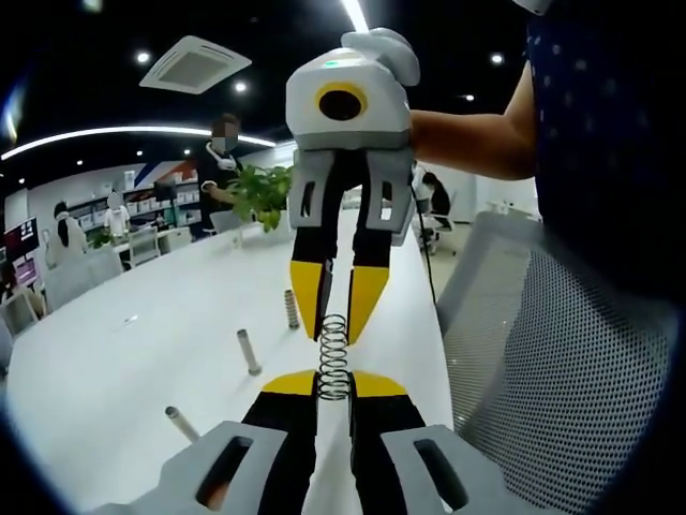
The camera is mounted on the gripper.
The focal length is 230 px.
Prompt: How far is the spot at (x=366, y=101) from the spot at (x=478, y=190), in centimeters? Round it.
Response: about 528 cm

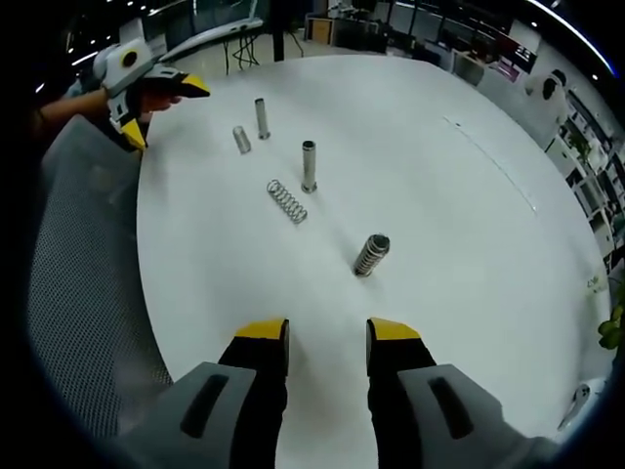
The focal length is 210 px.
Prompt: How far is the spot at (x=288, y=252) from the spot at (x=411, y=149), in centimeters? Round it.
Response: about 23 cm

